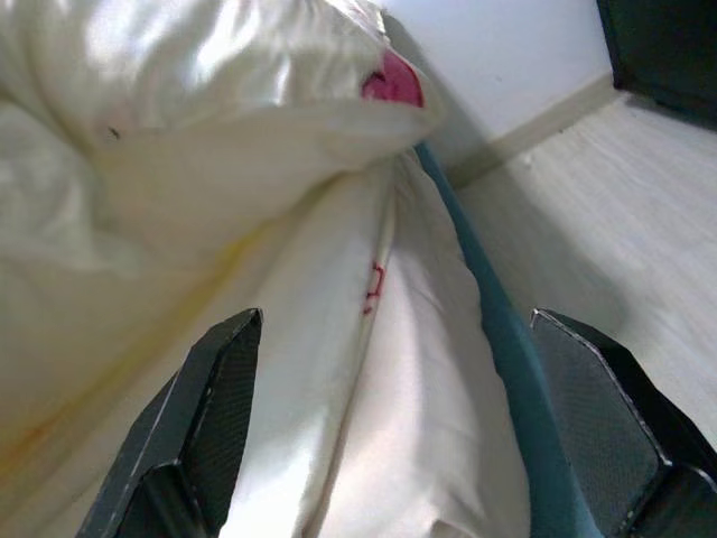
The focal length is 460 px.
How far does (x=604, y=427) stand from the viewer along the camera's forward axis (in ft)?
0.26

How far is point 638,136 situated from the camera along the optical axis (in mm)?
895

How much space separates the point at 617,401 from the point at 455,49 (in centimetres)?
94.6

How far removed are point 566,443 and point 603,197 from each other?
88.8 centimetres

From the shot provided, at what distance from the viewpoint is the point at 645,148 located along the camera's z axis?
2.851 feet

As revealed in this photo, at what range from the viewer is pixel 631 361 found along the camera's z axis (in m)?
0.08

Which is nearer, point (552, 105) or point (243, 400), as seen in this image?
point (243, 400)

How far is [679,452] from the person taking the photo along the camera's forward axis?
6.5 centimetres

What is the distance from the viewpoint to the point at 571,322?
96 millimetres

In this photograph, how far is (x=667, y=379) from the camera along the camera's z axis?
60.1 centimetres

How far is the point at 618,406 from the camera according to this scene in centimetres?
7.6

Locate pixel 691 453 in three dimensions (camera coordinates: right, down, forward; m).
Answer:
(0.049, 0.028, 0.065)

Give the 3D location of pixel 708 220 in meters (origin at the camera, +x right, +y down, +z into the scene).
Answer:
(0.576, -0.069, 0.730)

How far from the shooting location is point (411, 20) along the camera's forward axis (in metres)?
0.86

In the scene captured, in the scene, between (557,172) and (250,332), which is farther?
(557,172)

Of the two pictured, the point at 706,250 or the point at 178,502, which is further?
the point at 706,250

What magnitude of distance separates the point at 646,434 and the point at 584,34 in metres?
1.06

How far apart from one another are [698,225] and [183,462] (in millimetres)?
894

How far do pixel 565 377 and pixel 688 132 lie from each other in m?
0.98

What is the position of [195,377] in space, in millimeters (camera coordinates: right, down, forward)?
(-29, 20, 79)

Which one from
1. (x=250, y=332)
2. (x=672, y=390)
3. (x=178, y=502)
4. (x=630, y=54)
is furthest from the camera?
(x=630, y=54)

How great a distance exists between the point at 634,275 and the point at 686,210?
156mm

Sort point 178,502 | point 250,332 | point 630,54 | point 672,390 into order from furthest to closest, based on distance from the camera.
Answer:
point 630,54
point 672,390
point 250,332
point 178,502
